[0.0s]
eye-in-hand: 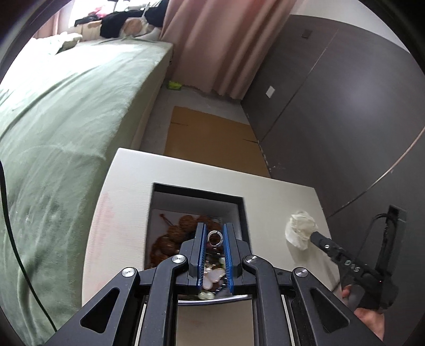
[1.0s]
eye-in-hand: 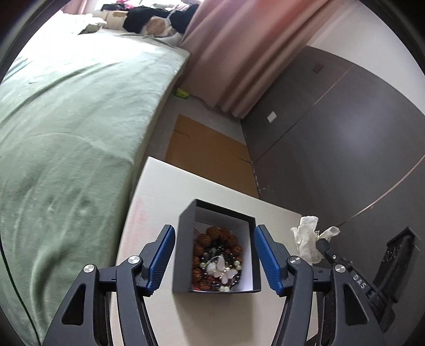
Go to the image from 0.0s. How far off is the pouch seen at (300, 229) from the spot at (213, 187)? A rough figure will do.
Approximately 17 cm
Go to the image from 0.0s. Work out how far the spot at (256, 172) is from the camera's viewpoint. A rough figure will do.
Approximately 102 cm
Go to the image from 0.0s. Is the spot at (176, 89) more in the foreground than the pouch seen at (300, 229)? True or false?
False
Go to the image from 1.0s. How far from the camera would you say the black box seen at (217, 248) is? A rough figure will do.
Approximately 22 cm
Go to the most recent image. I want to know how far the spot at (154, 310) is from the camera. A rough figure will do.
Approximately 15 cm
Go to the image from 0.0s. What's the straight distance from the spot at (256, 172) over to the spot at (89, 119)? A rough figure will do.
Approximately 94 cm
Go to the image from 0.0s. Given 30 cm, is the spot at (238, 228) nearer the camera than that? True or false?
True
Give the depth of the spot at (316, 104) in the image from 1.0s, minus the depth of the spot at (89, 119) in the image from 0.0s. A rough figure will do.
59 cm
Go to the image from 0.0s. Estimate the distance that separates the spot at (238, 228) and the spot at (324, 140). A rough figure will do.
Approximately 75 cm
